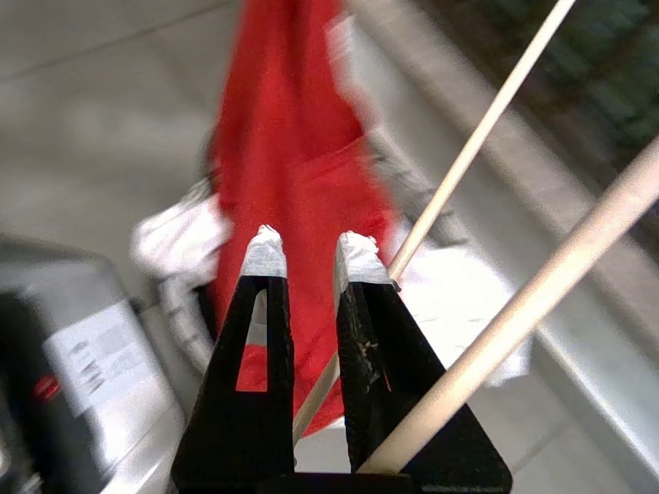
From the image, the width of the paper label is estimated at 0.108 metres.
